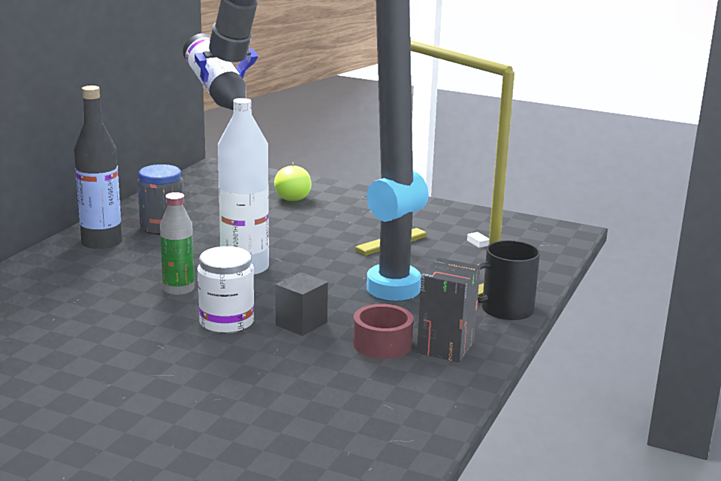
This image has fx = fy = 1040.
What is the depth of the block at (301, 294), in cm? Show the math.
True size: about 10.4 cm
Edge pixels: (301, 273), (301, 335)
Apparent size = 335 - 273 = 62 px
Distance from the camera = focal length * true size / apparent size = 1040 * 10.4 / 62 = 174.5 cm
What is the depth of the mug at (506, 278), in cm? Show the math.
True size: about 13.9 cm
Edge pixels: (502, 319), (510, 240)
Apparent size = sqrt((510 - 502)^2 + (319 - 240)^2) = 79 px
Distance from the camera = focal length * true size / apparent size = 1040 * 13.9 / 79 = 183.0 cm
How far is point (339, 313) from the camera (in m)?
1.737
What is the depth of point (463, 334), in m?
1.587
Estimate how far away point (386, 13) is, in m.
1.634
